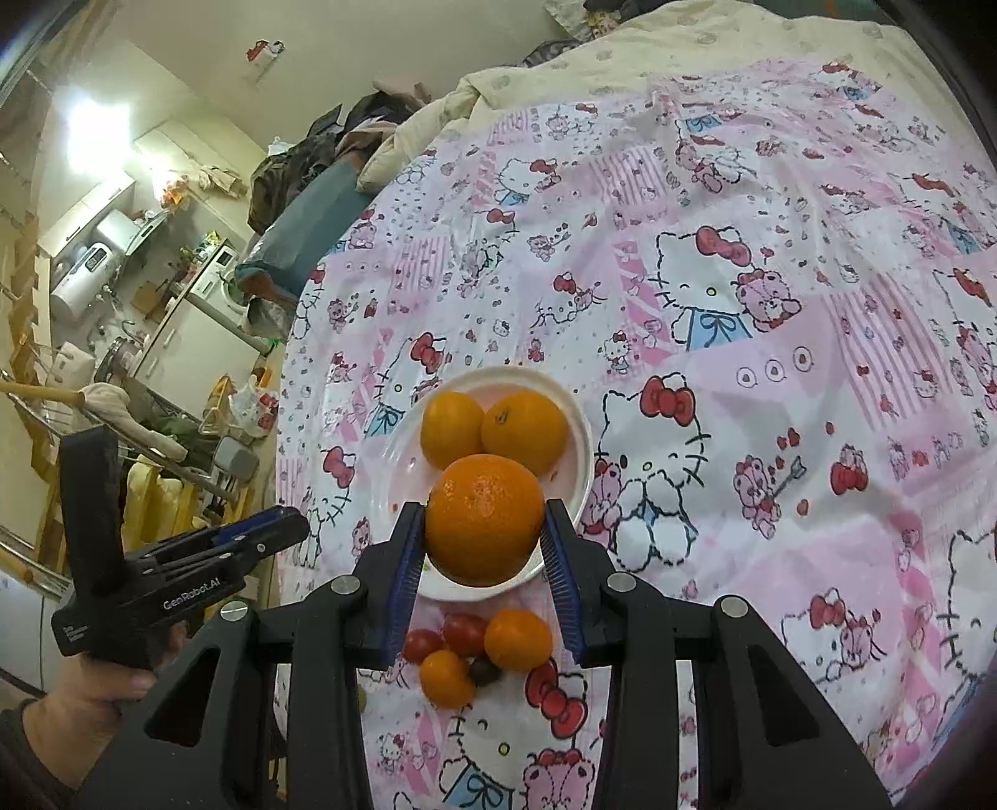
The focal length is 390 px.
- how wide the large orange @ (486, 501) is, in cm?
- It's about 3.4 cm across.
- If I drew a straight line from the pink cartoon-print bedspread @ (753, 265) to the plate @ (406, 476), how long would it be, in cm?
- About 35.4 cm.
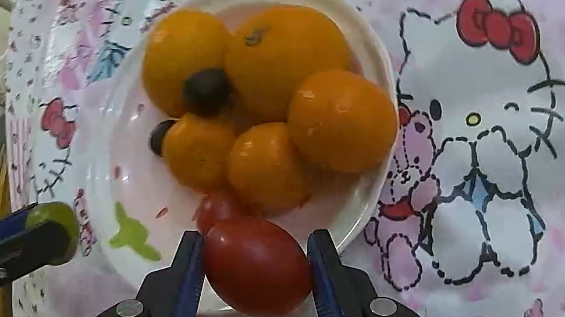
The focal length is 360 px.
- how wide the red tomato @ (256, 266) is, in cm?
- It's about 3.8 cm across.
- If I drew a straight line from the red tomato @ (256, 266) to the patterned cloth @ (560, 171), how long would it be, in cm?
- About 12.6 cm.
